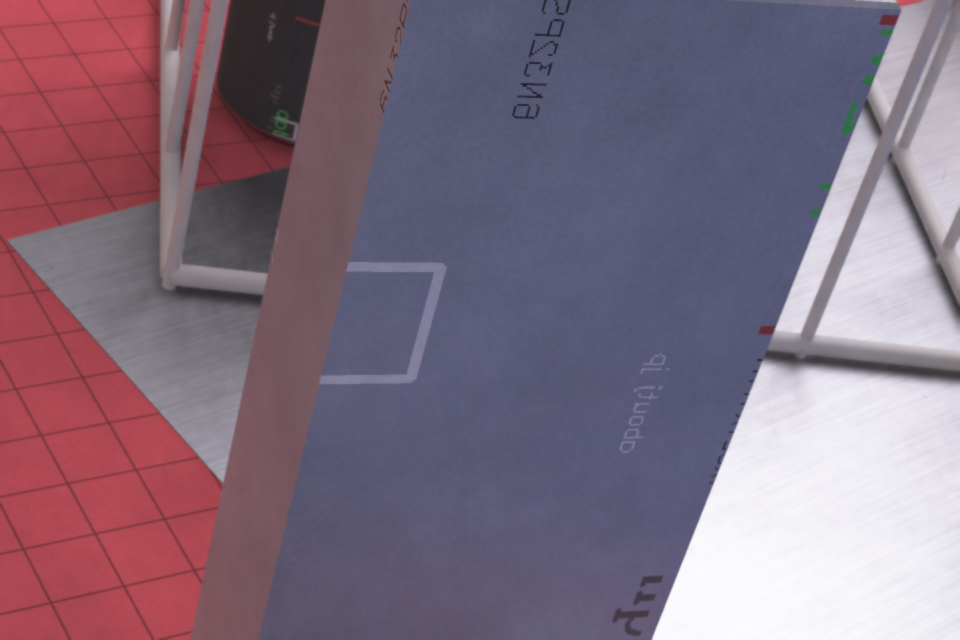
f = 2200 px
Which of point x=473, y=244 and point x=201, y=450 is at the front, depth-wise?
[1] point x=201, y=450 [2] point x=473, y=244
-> 2
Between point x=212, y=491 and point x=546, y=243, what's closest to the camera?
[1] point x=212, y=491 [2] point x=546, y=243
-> 2
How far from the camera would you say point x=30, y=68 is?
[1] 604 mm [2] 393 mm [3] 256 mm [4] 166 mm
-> 1
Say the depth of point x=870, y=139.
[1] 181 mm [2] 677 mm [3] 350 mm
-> 2
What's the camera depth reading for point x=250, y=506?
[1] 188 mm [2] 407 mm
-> 2
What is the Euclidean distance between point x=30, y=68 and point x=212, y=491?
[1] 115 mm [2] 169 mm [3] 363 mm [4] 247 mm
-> 2
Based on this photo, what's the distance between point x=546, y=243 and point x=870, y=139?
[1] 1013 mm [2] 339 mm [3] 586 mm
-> 2
